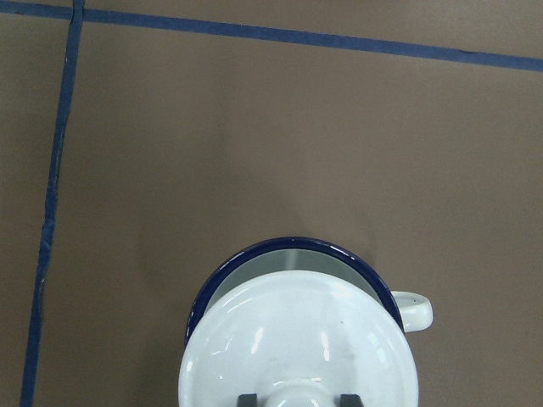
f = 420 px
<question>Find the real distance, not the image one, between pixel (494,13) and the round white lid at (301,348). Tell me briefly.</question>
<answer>Estimated: 27.8 centimetres.</answer>
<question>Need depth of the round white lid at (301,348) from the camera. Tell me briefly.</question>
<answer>Roughly 16.1 centimetres.</answer>
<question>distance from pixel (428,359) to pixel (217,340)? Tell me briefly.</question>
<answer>approx 19.1 centimetres</answer>
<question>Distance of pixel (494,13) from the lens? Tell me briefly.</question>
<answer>Estimated at 30.2 centimetres.</answer>
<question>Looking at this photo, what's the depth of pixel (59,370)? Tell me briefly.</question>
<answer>The camera is 29.8 centimetres from pixel (59,370).</answer>
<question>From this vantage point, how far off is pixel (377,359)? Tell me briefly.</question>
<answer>About 16.4 centimetres from the camera.</answer>
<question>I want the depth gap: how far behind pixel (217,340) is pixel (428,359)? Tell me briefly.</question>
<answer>13.5 centimetres more distance.</answer>
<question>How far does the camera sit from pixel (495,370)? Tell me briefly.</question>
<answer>Depth: 29.6 centimetres.</answer>
